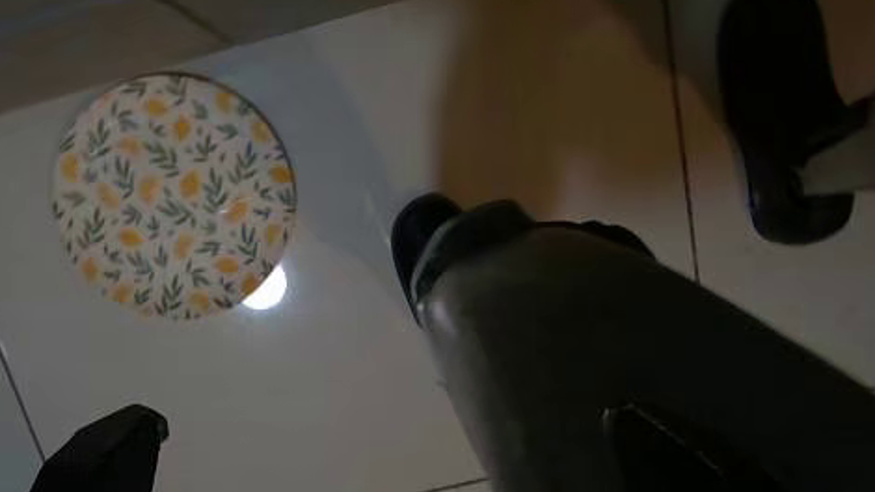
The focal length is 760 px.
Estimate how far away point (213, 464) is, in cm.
67.9
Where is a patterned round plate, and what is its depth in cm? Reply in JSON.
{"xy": [172, 202], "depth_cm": 61.1}
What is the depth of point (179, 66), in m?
0.574
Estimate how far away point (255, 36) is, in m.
0.540
